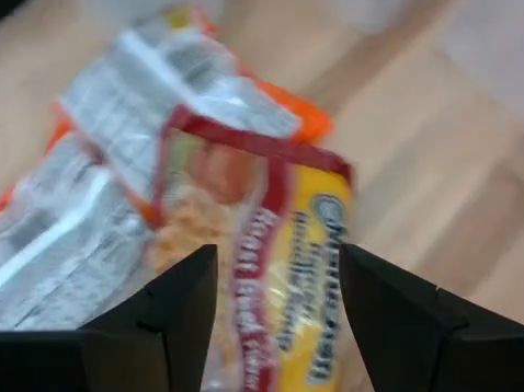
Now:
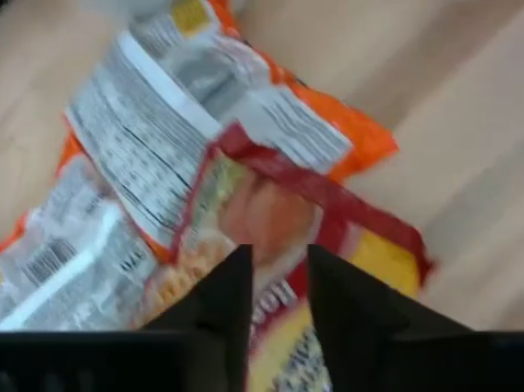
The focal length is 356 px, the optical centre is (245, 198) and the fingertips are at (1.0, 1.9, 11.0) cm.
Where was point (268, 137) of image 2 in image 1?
[236, 111]
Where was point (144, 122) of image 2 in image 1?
[139, 97]
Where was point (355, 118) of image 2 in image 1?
[302, 104]
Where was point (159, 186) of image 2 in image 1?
[149, 149]
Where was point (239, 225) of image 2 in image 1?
[203, 179]
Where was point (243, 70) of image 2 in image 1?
[219, 61]
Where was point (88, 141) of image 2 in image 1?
[83, 118]
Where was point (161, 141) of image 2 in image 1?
[155, 112]
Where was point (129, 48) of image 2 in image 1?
[130, 39]
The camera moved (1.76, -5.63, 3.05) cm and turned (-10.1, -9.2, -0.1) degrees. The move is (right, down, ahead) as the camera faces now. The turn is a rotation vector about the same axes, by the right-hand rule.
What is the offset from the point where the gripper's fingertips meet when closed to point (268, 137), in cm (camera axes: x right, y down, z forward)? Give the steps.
Match in image 1: (236, 111)
Lens distortion: small
Corrected for the turn = (236, 111) rotated by (10.1, 9.2, 0.1) degrees = (295, 39)
Shift in y = 39 - 137 = -98 px
Pixels from centre = 39 - 198 = -159 px
Depth = (focal length · move down - pixels from centre · move ahead) / shift = (356 · (-5.63) - (-159) · 3.05) / (-98) = (-2004.28 - (-484.95)) / (-98) = -1519.33 / (-98) = 15.5 cm
Right of the camera = (x - centre x) · depth / focal length = (268 - 245) · 15.5 / 356 = 1.0 cm
Down from the camera = (y - centre y) · depth / focal length = (137 - 198) · 15.5 / 356 = -2.7 cm
Offset = (right, down, depth) - fingertips = (1.0, -2.7, 15.5) - (1.0, 1.9, 11.0) = (0.0, -4.6, 4.5) cm
Between the fingers? no
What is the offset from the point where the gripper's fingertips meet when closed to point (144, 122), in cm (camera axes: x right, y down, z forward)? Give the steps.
Match in image 1: (139, 97)
Lens distortion: small
Corrected for the turn = (139, 97) rotated by (10.1, 9.2, 0.1) degrees = (194, 30)
Shift in y = 30 - 122 = -92 px
Pixels from centre = 30 - 198 = -168 px
Depth = (focal length · move down - pixels from centre · move ahead) / shift = (356 · (-5.63) - (-168) · 3.05) / (-92) = (-2004.28 - (-512.4)) / (-92) = -1491.88 / (-92) = 16.2 cm
Right of the camera = (x - centre x) · depth / focal length = (144 - 245) · 16.2 / 356 = -4.6 cm
Down from the camera = (y - centre y) · depth / focal length = (122 - 198) · 16.2 / 356 = -3.5 cm
Offset = (right, down, depth) - fingertips = (-4.6, -3.5, 16.2) - (1.0, 1.9, 11.0) = (-5.6, -5.4, 5.2) cm
Between the fingers? no
